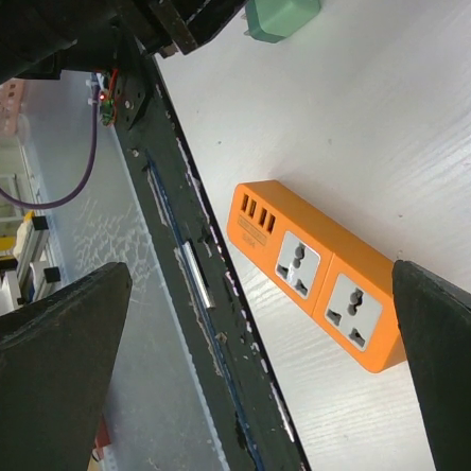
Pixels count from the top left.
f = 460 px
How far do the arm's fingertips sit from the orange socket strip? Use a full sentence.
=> Distance from the claw tips to the orange socket strip is estimated at 5 in.
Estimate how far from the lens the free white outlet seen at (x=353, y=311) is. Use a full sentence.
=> The estimated depth of the free white outlet seen at (x=353, y=311) from the camera is 10 in.
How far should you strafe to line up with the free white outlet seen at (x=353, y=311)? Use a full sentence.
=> The lateral offset of the free white outlet seen at (x=353, y=311) from the gripper fingertips is 2 in right.
